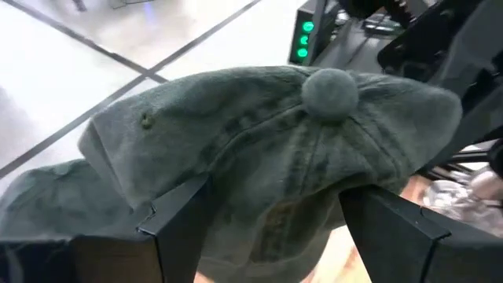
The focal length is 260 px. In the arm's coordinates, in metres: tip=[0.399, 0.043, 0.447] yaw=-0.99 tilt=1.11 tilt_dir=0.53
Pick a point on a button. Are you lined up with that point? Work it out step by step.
Button: at (330, 89)
Where the gripper would land if lowered straight down: (276, 187)
Offset right in the picture: about 0.013 m
Offset up in the picture: about 0.012 m
Picture right, in the arm's axes = (cos(yaw), sin(yaw)) = (cos(-0.99), sin(-0.99)) = (0.549, -0.836)
Picture up, in the arm's axes = (-sin(yaw), cos(yaw)) = (0.836, 0.549)
Move = offset right * picture right + offset up * picture up = 0.013 * (0.549, -0.836) + 0.012 * (0.836, 0.549) = (0.017, -0.004) m
Target = tip + move = (0.399, 0.043) + (0.017, -0.004) = (0.416, 0.039) m
Length of the move = sqrt(0.017^2 + (-0.004)^2) = 0.017 m
Lined up (within 0.02 m)? 0.017 < 0.02, so yes
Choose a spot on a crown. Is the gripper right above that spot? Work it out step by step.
Crown: at (299, 157)
Where the gripper would land if lowered straight down: (276, 187)
Offset right in the picture: about 0.004 m
Offset up in the picture: about -0.004 m
Picture right, in the arm's axes = (cos(yaw), sin(yaw)) = (cos(-0.99), sin(-0.99)) = (0.549, -0.836)
Picture up, in the arm's axes = (-sin(yaw), cos(yaw)) = (0.836, 0.549)
Move = offset right * picture right + offset up * picture up = 0.004 * (0.549, -0.836) + (-0.004) * (0.836, 0.549) = (-0.001, -0.006) m
Target = tip + move = (0.399, 0.043) + (-0.001, -0.006) = (0.398, 0.037) m
Length of the move = sqrt((-0.001)^2 + (-0.006)^2) = 0.006 m
Lined up (within 0.02 m)? 0.006 < 0.02, so yes
